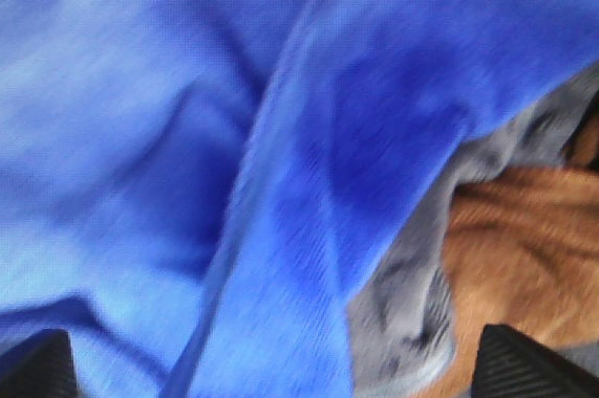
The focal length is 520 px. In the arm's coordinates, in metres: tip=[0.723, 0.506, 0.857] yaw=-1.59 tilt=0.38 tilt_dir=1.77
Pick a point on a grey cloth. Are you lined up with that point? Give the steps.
Grey cloth: pixel (412, 304)
Where the gripper would land: (323, 277)
Offset right in the picture: about 0.026 m
Offset up in the picture: about -0.013 m
Picture right, in the arm's axes = (cos(yaw), sin(yaw)) = (cos(-1.59), sin(-1.59)) = (-0.019, -1.000)
Picture up, in the arm's axes = (-sin(yaw), cos(yaw)) = (1.000, -0.019)
Move = offset right * picture right + offset up * picture up = 0.026 * (-0.019, -1.000) + (-0.013) * (1.000, -0.019) = (-0.013, -0.026) m
New position = tip + move = (0.723, 0.506) + (-0.013, -0.026) = (0.710, 0.480) m
Distance to move = sqrt((-0.013)^2 + (-0.026)^2) = 0.029 m
Lined up (within 0.02 m)? 0.029 >= 0.02, so no
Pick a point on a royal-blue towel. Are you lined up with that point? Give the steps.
Royal-blue towel: pixel (150, 168)
Where the gripper would land: (323, 277)
Offset right in the picture: about -0.056 m
Offset up in the picture: about 0.028 m
Picture right, in the arm's axes = (cos(yaw), sin(yaw)) = (cos(-1.59), sin(-1.59)) = (-0.019, -1.000)
Picture up, in the arm's axes = (-sin(yaw), cos(yaw)) = (1.000, -0.019)
Move = offset right * picture right + offset up * picture up = -0.056 * (-0.019, -1.000) + 0.028 * (1.000, -0.019) = (0.029, 0.055) m
New position = tip + move = (0.723, 0.506) + (0.029, 0.055) = (0.752, 0.561) m
Distance to move = sqrt(0.029^2 + 0.055^2) = 0.062 m
Lined up (within 0.02 m)? 0.062 >= 0.02, so no
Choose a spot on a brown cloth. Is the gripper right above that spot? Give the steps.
Brown cloth: pixel (528, 251)
Where the gripper would land: (323, 277)
Offset right in the picture: about 0.057 m
Offset up in the picture: about 0.005 m
Picture right, in the arm's axes = (cos(yaw), sin(yaw)) = (cos(-1.59), sin(-1.59)) = (-0.019, -1.000)
Picture up, in the arm's axes = (-sin(yaw), cos(yaw)) = (1.000, -0.019)
Move = offset right * picture right + offset up * picture up = 0.057 * (-0.019, -1.000) + 0.005 * (1.000, -0.019) = (0.004, -0.057) m
New position = tip + move = (0.723, 0.506) + (0.004, -0.057) = (0.727, 0.449) m
Distance to move = sqrt(0.004^2 + (-0.057)^2) = 0.057 m
Lined up (within 0.02 m)? 0.057 >= 0.02, so no
